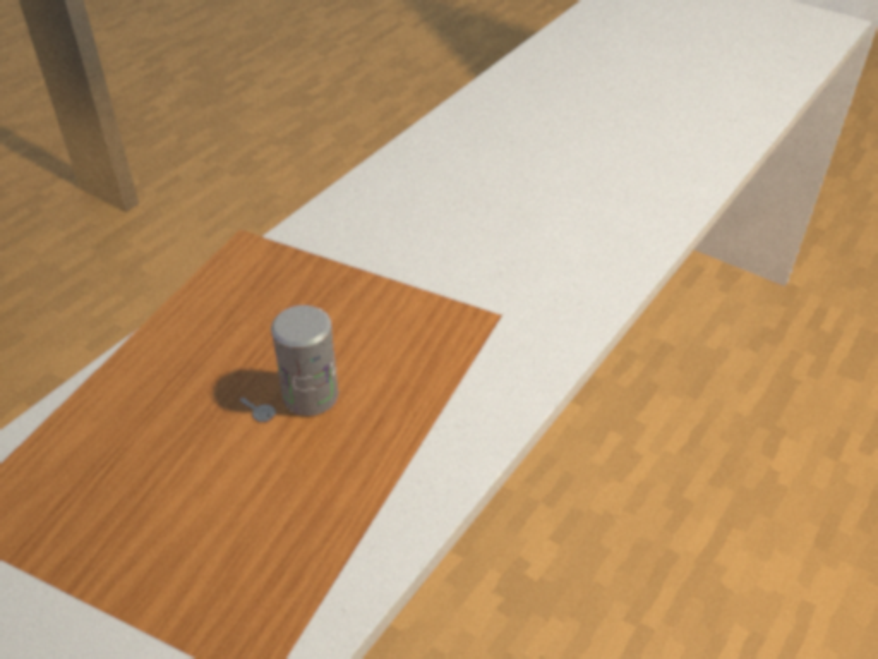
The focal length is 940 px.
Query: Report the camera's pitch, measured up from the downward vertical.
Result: Roughly 46°
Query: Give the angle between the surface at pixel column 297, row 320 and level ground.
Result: Roughly 0°
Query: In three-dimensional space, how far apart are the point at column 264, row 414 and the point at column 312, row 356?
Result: Roughly 117 millimetres
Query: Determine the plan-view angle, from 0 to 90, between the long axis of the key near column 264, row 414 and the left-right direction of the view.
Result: Roughly 37°
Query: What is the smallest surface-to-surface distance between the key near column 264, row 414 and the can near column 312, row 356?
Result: Roughly 13 millimetres
